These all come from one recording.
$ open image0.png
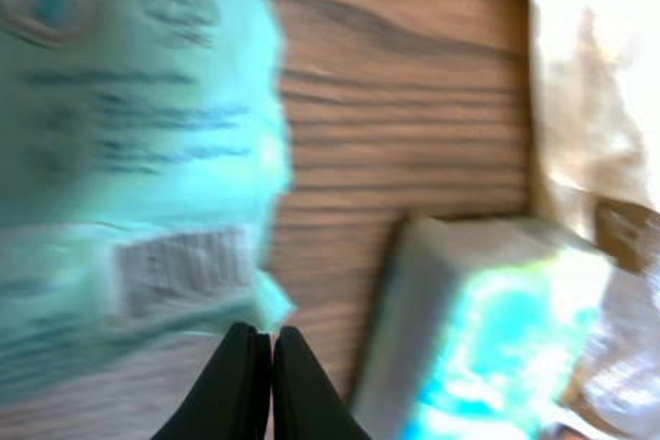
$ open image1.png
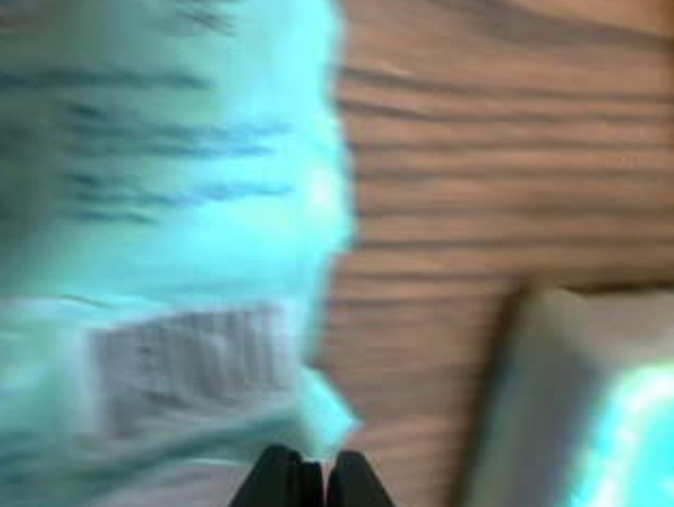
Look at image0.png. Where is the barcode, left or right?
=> Left
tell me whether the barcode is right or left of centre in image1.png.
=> Left
